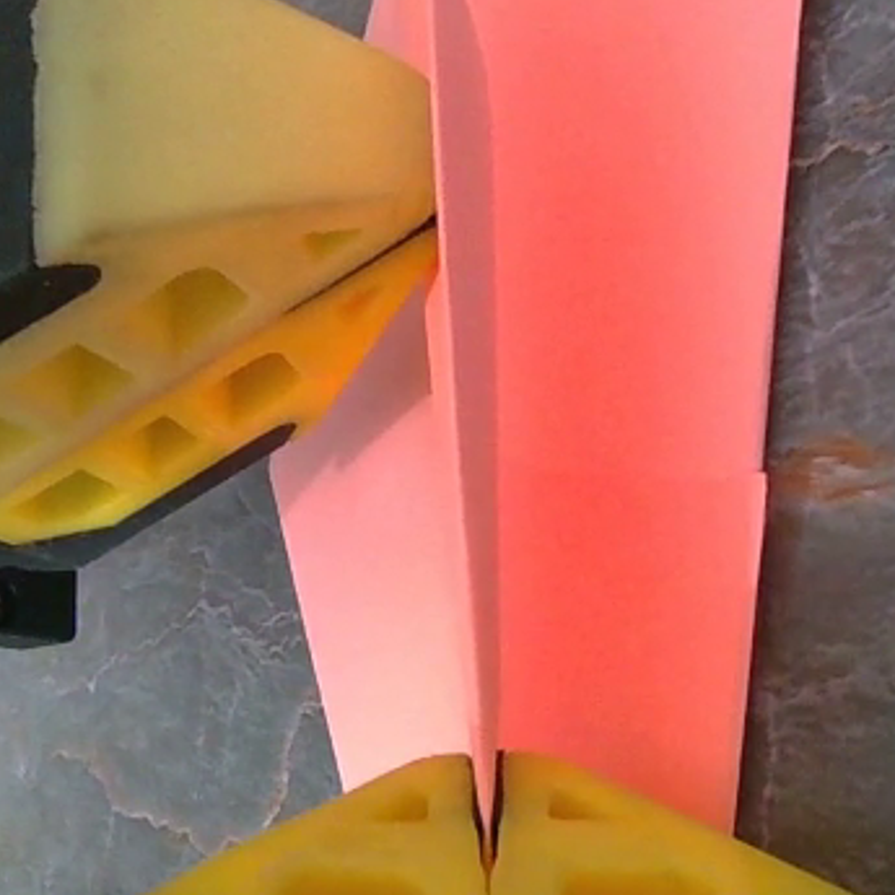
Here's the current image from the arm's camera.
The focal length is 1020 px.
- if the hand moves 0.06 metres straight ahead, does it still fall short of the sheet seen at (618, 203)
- No
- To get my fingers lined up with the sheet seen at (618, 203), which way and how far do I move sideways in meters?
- Right by 0.013 metres
